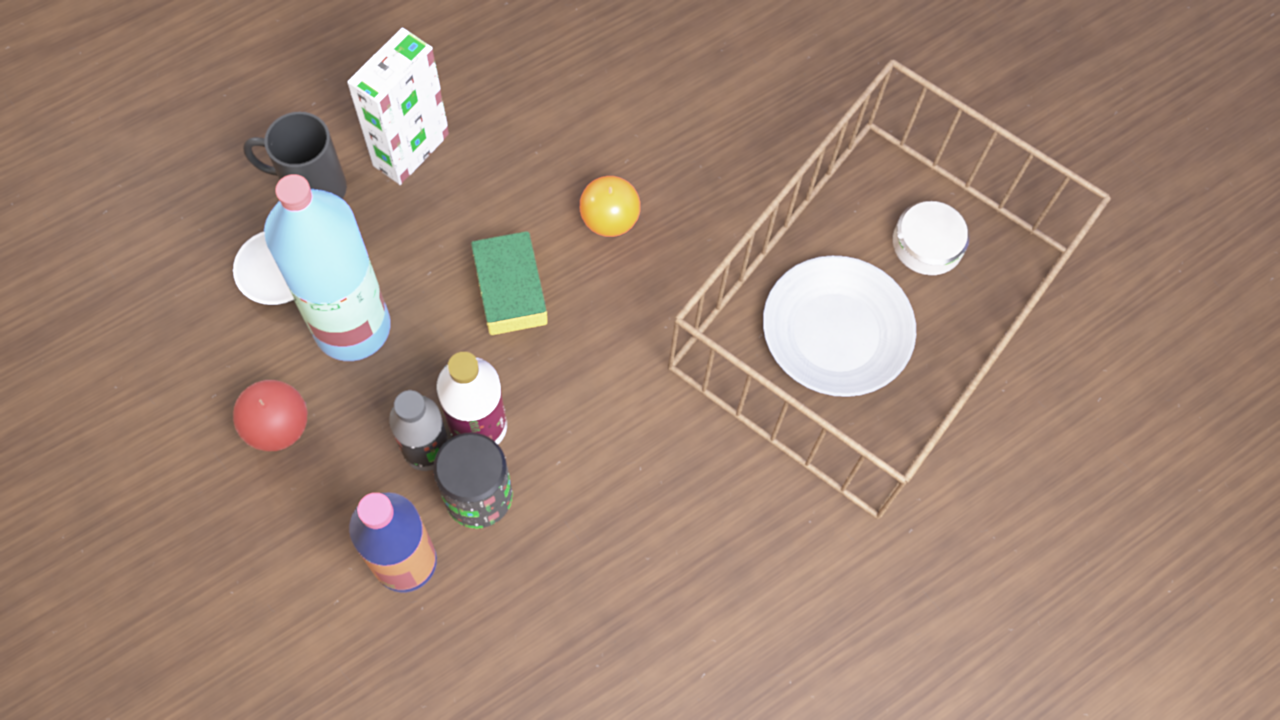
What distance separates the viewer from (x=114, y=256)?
1494mm

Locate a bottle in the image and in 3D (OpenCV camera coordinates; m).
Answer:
(472, 397), at (-0.169, 0.038, 1.291)

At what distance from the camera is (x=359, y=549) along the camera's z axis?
4.018 ft

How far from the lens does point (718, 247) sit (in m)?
1.524

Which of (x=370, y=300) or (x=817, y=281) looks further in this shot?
(x=817, y=281)

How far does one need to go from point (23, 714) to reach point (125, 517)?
0.218 meters

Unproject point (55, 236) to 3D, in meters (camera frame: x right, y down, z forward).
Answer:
(-0.684, -0.145, 1.501)

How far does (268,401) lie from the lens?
135.8 centimetres

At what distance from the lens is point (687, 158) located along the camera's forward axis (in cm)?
156.9

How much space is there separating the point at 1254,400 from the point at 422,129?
101.2cm

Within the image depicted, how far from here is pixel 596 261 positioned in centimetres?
151.2

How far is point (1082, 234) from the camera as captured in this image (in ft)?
4.556

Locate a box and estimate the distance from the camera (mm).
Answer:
(400,105), 1426 mm

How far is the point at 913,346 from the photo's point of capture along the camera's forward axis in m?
1.457

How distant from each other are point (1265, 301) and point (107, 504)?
134.2 centimetres

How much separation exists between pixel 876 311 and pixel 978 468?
0.214 meters

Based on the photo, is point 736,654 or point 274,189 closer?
point 736,654

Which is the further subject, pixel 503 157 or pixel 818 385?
pixel 503 157

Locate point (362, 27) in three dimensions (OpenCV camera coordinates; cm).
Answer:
(-35.2, -42.2, 162.6)
